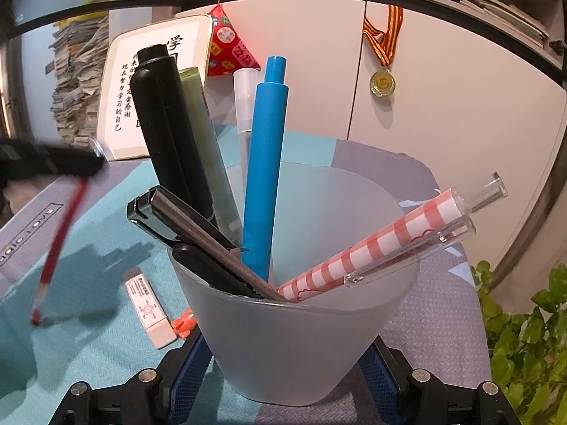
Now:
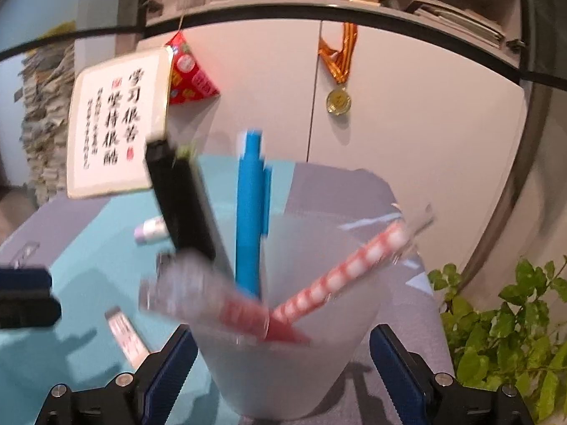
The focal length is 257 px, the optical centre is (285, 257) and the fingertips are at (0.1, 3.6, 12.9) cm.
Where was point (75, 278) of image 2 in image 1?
[97, 238]
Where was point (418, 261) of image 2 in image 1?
[461, 250]
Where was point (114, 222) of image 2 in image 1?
[142, 183]
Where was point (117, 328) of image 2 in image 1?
[135, 291]
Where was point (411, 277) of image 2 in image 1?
[454, 265]
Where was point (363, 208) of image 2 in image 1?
[405, 190]
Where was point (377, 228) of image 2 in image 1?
[420, 205]
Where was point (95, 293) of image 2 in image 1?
[116, 254]
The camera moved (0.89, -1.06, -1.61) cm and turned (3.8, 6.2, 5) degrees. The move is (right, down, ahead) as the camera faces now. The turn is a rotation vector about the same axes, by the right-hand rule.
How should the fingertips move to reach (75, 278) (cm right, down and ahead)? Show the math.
Match in image 1: (97, 238)
Lens distortion: too large to triangulate
Depth by eye ~ 19.4 cm
Right of the camera ~ -21.0 cm
Down from the camera ~ 2.1 cm
From the fingertips = (right, down, depth) - fingertips = (-21.0, 2.1, 19.4) - (0.1, 3.6, 12.9) = (-21.1, -1.5, 6.5) cm
Would closing now pinch that exact spot? no
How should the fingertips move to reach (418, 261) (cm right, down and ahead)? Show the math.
Match in image 1: (461, 250)
Lens distortion: too large to triangulate
Depth by eye ~ 24.6 cm
Right of the camera ~ 14.1 cm
Down from the camera ~ 0.5 cm
From the fingertips = (right, down, depth) - fingertips = (14.1, 0.5, 24.6) - (0.1, 3.6, 12.9) = (14.0, -3.1, 11.7) cm
Would closing now pinch that exact spot? no
